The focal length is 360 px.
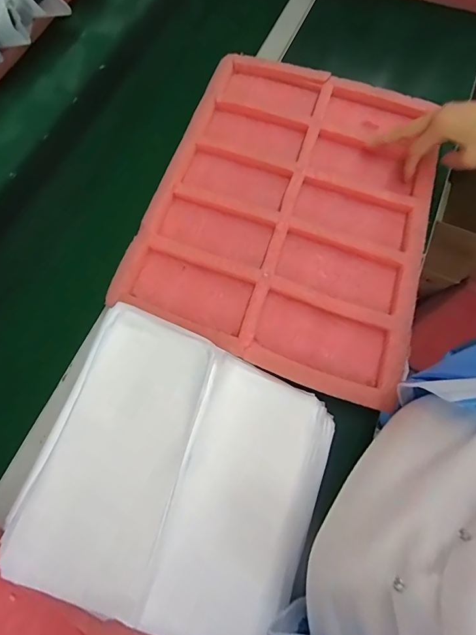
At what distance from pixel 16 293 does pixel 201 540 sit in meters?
0.600

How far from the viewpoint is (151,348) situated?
1.283ft

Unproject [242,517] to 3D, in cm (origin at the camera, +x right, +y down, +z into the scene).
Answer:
(0.1, 18.3, 39.1)

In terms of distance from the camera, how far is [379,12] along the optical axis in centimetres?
59.1

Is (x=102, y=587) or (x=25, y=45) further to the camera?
(x=25, y=45)

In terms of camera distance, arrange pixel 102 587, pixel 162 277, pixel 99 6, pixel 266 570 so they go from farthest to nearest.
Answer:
pixel 99 6 > pixel 162 277 > pixel 266 570 > pixel 102 587

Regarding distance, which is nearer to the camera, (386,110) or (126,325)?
(126,325)

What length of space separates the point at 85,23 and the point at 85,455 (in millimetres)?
753

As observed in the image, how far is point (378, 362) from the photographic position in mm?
440

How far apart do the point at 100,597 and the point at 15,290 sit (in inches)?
22.95

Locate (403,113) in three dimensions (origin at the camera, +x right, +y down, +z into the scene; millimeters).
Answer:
(242, -303, 513)

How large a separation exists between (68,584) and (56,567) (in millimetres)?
16

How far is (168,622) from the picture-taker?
353mm

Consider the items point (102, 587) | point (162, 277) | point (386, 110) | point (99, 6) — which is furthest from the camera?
point (99, 6)

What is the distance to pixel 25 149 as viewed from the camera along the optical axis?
61.9 centimetres

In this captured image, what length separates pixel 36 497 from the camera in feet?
1.156

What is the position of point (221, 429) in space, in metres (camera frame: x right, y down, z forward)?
(-0.020, 0.109, 0.403)

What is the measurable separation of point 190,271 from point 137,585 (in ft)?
0.980

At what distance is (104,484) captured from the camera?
0.369 m

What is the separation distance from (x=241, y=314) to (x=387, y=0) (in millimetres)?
650

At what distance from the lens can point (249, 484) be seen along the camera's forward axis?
400mm

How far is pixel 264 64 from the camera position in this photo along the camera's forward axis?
0.500 m

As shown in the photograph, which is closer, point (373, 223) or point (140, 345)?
point (140, 345)
